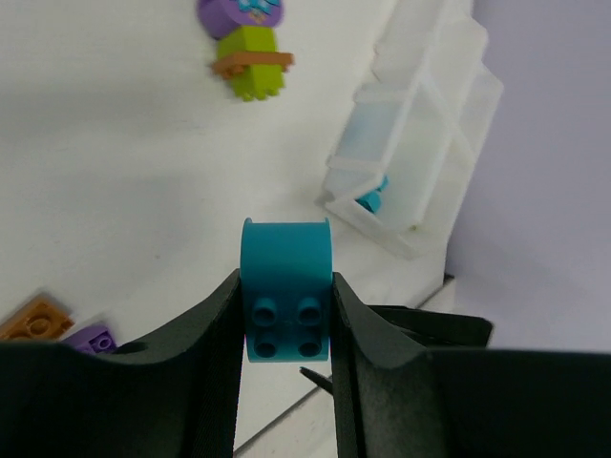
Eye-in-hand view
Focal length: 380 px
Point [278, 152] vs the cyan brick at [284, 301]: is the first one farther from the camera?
Yes.
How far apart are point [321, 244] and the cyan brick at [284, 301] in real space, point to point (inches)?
Roughly 0.9 inches in a straight line.
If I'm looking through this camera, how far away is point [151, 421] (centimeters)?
Its depth is about 5.8 centimeters.
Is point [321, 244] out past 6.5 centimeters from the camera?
Yes.
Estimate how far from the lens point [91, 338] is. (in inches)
Estimated at 11.0 inches.
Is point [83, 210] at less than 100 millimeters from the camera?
No.
